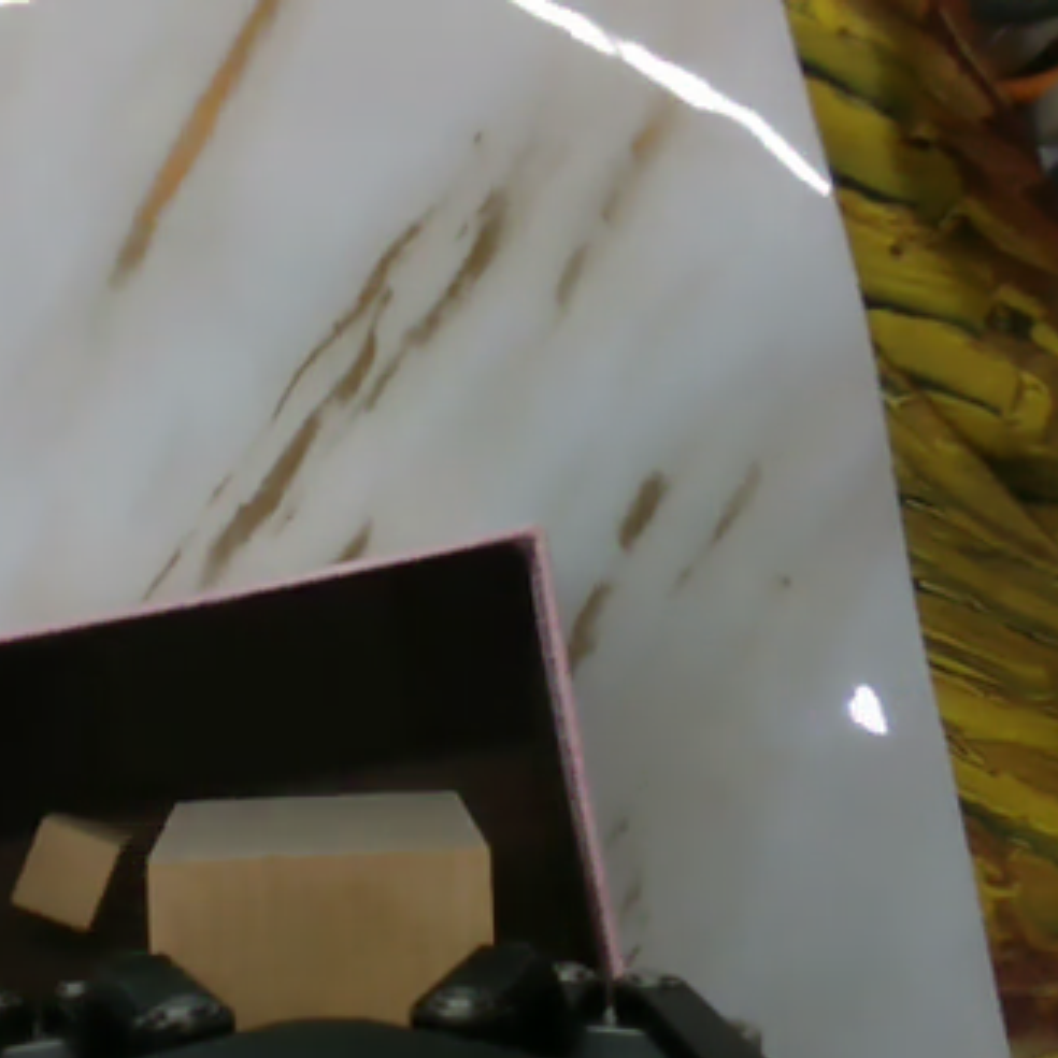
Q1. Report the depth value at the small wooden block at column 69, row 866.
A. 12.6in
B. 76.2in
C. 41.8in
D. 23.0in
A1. A

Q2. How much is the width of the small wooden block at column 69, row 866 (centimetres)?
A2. 1.8cm

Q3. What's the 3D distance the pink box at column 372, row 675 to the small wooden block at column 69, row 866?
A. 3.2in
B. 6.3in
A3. A

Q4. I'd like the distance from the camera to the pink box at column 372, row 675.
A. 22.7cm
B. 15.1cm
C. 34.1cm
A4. C

